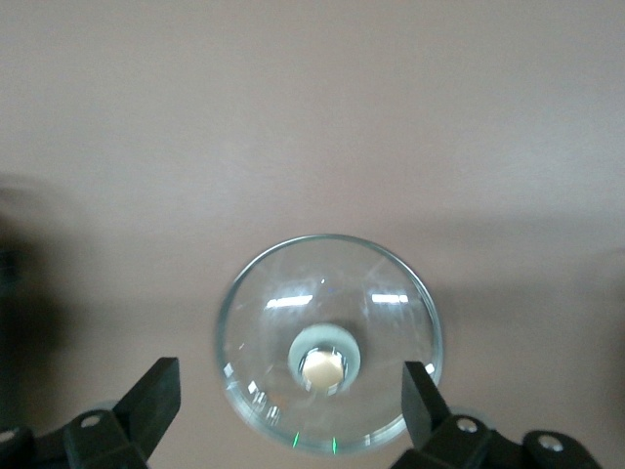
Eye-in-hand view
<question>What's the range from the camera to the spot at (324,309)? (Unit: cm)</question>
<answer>40.1 cm, roughly.</answer>
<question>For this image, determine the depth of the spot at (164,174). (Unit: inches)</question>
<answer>About 15.7 in from the camera.</answer>
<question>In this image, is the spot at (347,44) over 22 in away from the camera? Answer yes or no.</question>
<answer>no</answer>
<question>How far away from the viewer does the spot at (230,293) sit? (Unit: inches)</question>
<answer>Looks like 15.9 in.</answer>
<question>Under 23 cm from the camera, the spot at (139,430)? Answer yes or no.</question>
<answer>yes</answer>
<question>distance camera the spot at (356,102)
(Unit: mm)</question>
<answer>380 mm.</answer>
